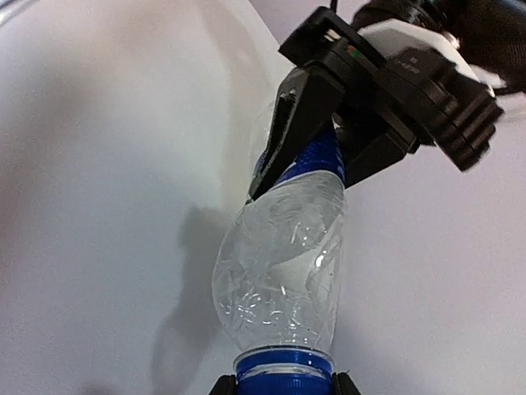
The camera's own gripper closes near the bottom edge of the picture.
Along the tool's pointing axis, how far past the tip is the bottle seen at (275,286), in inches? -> 1.0 inches
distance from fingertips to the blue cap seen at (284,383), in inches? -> 0.6 inches
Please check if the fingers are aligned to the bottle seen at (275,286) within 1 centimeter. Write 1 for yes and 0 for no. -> 0
